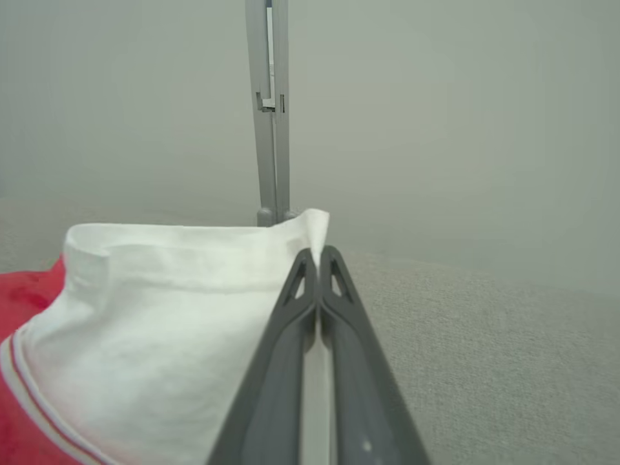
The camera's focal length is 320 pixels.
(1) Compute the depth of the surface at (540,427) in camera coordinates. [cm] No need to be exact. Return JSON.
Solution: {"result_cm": 22}
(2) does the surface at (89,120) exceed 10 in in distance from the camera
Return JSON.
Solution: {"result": true}
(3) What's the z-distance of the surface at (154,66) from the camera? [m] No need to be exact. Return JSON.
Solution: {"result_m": 0.66}
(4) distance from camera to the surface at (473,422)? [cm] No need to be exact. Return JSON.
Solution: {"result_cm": 22}
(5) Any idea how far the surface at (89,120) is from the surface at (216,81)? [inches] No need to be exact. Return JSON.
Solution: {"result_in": 15}
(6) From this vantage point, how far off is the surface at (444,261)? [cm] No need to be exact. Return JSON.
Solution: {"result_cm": 73}
